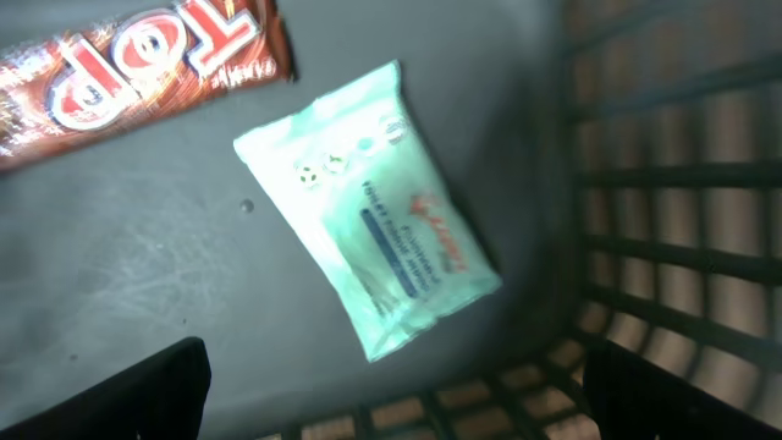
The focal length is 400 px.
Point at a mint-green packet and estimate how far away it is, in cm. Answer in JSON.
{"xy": [337, 160], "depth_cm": 18.7}
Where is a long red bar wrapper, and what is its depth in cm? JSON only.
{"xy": [120, 73], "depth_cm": 16.6}
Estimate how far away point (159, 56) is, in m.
0.168
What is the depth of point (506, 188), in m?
0.222
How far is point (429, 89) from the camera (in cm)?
20.9
